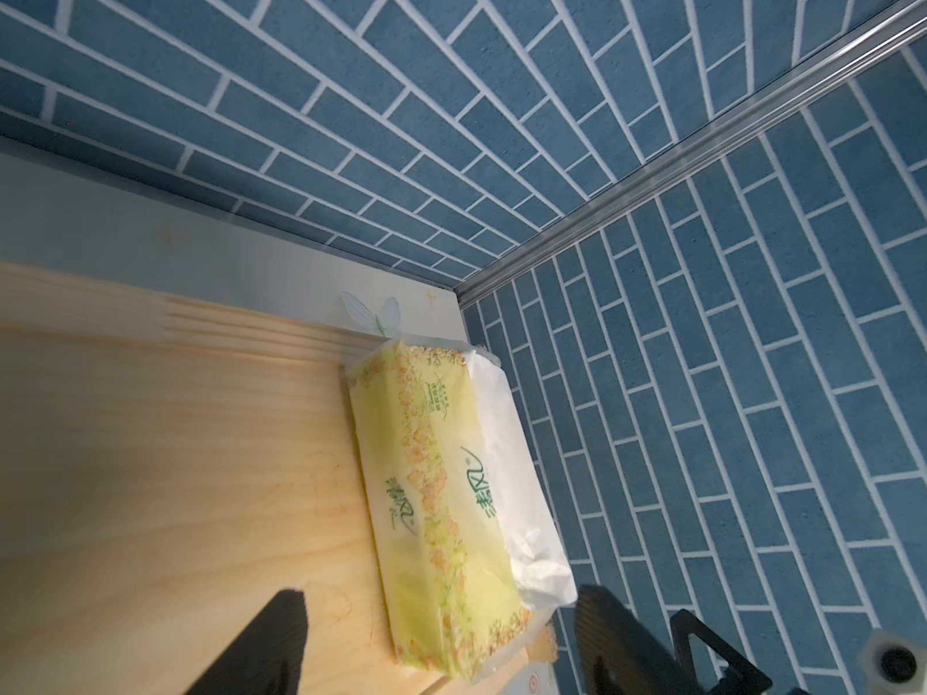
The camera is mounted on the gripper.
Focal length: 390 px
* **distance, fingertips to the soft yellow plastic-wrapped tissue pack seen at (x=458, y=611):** 59 millimeters
